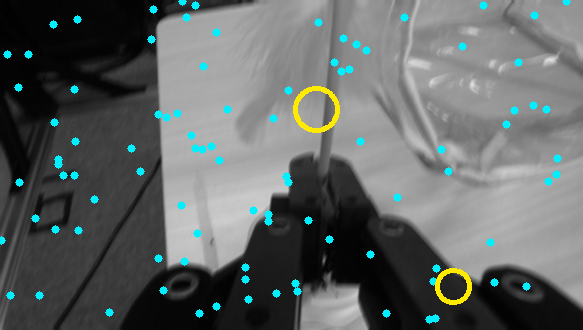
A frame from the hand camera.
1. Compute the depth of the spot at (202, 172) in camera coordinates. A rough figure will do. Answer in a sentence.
The distance between the lens and the spot at (202, 172) is 268 millimeters.
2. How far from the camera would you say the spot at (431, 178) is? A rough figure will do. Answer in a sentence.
The distance between the lens and the spot at (431, 178) is 261 millimeters.
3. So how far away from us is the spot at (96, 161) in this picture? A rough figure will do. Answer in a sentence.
The image puts the spot at (96, 161) at a depth of 1054 millimeters.
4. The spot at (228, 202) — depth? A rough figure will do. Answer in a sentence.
The distance between the lens and the spot at (228, 202) is 250 millimeters.
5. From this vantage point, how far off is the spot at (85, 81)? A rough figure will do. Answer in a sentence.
The distance from the camera to the spot at (85, 81) is 1142 millimeters.
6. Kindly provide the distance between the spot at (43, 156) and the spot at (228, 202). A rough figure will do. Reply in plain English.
Straight-line distance, the spot at (43, 156) to the spot at (228, 202): 1161 millimeters.
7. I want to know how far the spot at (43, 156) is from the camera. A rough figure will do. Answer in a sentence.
From the viewpoint of this photo, the spot at (43, 156) is 1057 millimeters away.
